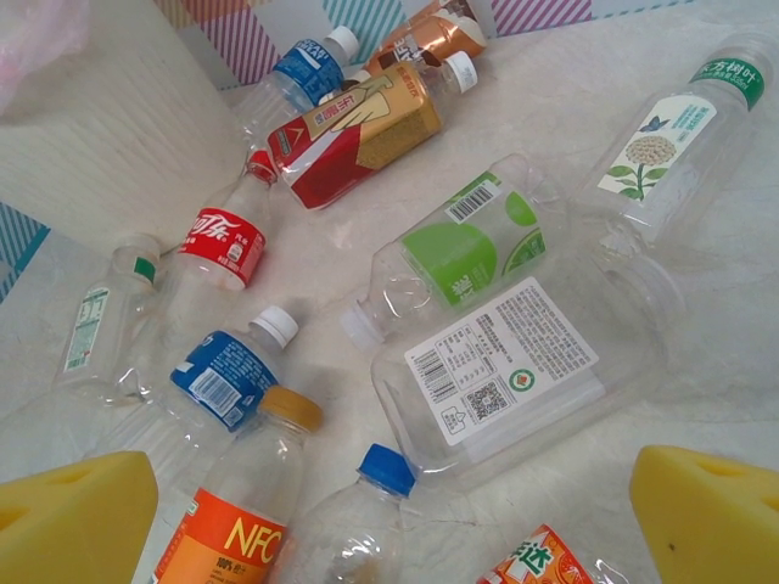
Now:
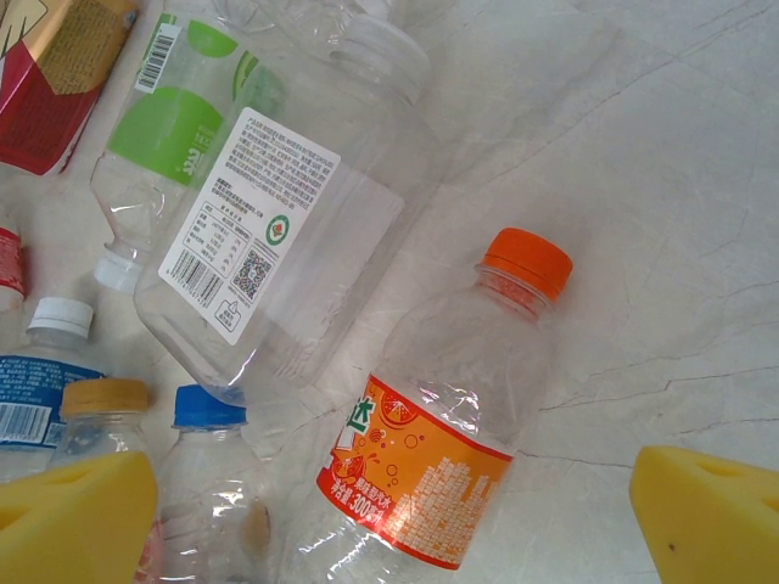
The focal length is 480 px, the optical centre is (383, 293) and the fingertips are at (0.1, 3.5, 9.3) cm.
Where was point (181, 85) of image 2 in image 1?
[483, 230]
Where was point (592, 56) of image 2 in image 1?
out of view
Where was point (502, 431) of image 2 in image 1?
out of view
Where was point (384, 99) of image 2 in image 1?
[644, 327]
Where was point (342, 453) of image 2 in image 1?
[512, 581]
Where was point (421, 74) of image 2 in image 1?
[671, 316]
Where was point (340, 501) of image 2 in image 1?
out of view
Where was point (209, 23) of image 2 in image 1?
[525, 199]
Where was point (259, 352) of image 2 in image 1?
[462, 458]
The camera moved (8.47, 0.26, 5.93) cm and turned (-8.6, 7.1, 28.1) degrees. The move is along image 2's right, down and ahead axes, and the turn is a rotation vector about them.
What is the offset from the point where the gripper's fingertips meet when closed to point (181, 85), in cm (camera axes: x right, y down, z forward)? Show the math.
Match in image 1: (483, 230)
Lens distortion: small
Corrected for the turn = (483, 230) rotated by (8.6, -7.1, -28.1) degrees = (367, 132)
Parallax in x = 367 - 181 = 186 px
Pixels from centre = 367 - 383 = -16 px
Depth = (focal length * move right - pixels from centre * move ahead) / parallax = (480 * 8.47 - (-16) * 5.93) / 186 = (4065.6 - (-94.88)) / 186 = 4160.48 / 186 = 22.4 cm
Right of the camera = (x - centre x) * depth / focal length = (181 - 383) * 22.4 / 480 = -9.4 cm
Down from the camera = (y - centre y) * depth / focal length = (85 - 293) * 22.4 / 480 = -9.7 cm
Offset = (right, down, depth) - fingertips = (-9.4, -9.7, 22.4) - (0.1, 3.5, 9.3) = (-9.5, -13.2, 13.1) cm
Between the fingers? no
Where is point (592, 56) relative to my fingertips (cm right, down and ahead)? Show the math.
Match in image 1: out of view, so can't triangulate
Estimated depth ~ 19.4 cm
Right of the camera = (x - centre x) * depth / focal length = (592 - 383) * 19.4 / 480 = 8.4 cm
Down from the camera = (y - centre y) * depth / focal length = (56 - 293) * 19.4 / 480 = -9.6 cm
Offset = (right, down, depth) - fingertips = (8.4, -9.6, 19.4) - (0.1, 3.5, 9.3) = (8.3, -13.1, 10.1) cm
Between the fingers? no
